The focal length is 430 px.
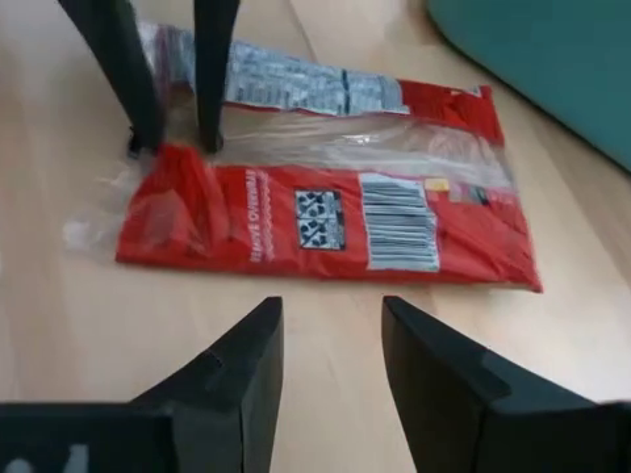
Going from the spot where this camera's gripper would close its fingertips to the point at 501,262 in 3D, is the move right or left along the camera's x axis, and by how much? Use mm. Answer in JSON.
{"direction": "right", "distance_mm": 71}

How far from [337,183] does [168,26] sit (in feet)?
0.317

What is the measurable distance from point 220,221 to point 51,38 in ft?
0.354

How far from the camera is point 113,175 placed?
0.504ft

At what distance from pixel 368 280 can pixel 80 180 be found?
4.48 inches

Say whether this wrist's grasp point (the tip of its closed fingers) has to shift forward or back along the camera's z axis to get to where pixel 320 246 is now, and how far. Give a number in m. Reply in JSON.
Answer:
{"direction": "forward", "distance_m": 0.050}

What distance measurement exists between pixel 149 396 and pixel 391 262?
0.391 feet

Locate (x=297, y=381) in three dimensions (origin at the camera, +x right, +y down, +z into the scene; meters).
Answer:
(-0.006, 0.050, 0.146)

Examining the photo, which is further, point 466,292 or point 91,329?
point 466,292

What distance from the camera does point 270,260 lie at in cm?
15.2

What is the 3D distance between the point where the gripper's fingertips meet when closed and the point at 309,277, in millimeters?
53

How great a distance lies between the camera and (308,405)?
144 mm

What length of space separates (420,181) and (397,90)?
52 millimetres

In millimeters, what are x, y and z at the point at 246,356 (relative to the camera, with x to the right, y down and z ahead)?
(-12, 20, 71)

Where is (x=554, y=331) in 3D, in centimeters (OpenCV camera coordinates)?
(10.7, 4.3, 19.5)

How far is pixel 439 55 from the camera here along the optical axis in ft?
0.818

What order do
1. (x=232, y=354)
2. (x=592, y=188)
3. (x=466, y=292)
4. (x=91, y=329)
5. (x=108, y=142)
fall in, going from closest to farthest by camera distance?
(x=232, y=354) → (x=91, y=329) → (x=108, y=142) → (x=466, y=292) → (x=592, y=188)

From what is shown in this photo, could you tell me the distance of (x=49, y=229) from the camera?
0.453 feet

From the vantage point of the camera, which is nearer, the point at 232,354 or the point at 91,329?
the point at 232,354

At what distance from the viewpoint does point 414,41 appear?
0.812ft

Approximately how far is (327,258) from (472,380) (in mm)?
97

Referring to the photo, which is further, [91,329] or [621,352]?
[621,352]

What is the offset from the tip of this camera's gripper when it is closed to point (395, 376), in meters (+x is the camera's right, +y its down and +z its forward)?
(0.013, 0.012, -0.015)

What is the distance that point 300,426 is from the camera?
5.51 inches

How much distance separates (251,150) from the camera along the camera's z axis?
173 mm

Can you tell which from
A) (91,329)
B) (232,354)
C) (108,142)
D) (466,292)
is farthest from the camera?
(466,292)

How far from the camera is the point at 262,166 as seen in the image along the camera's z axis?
0.554ft
